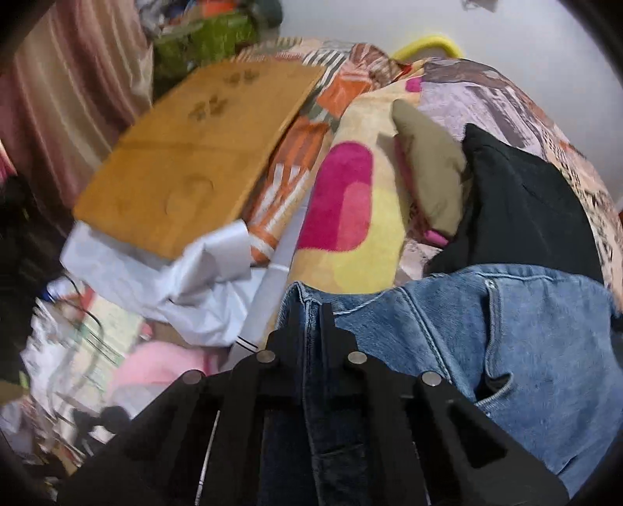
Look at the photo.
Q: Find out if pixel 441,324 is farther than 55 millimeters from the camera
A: Yes
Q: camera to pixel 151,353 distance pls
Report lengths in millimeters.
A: 229 millimeters from the camera.
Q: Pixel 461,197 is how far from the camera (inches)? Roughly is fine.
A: 7 inches, roughly.
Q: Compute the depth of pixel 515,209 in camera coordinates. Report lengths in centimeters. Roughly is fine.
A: About 15 centimeters.
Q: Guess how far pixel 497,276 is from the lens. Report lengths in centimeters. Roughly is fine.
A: Pixel 497,276 sits about 12 centimeters away.
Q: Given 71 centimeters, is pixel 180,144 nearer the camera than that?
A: Yes
